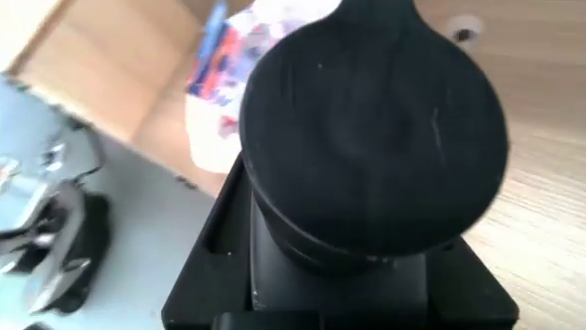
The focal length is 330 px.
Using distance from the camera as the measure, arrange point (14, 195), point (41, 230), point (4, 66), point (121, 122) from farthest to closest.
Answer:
point (14, 195) → point (41, 230) → point (121, 122) → point (4, 66)

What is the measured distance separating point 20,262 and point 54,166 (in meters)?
0.80

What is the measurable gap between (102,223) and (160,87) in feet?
4.08

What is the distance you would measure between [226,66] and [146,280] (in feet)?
4.30

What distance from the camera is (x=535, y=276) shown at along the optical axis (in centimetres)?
34.2

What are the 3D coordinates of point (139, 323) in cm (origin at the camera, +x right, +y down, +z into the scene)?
(-69.5, 71.7, 143.6)

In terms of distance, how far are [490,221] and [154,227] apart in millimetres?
1532

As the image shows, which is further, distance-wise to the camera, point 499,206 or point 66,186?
point 66,186

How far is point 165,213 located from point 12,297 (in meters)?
1.32

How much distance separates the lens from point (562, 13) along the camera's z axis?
0.43m

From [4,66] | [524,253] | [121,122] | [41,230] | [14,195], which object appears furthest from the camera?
[14,195]

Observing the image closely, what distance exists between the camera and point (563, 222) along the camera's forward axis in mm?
349

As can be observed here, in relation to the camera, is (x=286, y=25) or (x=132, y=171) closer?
(x=286, y=25)

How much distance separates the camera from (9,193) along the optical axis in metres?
2.44

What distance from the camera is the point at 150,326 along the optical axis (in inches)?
55.22

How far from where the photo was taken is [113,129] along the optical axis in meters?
0.74

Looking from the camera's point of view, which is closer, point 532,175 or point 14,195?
point 532,175

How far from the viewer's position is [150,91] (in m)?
0.77

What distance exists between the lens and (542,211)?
36.1 centimetres

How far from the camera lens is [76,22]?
61.4cm

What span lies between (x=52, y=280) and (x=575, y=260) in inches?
75.83

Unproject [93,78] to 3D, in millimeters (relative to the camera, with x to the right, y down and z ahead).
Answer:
(-420, -181, 673)

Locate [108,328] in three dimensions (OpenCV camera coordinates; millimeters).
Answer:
(-887, 786, 1517)
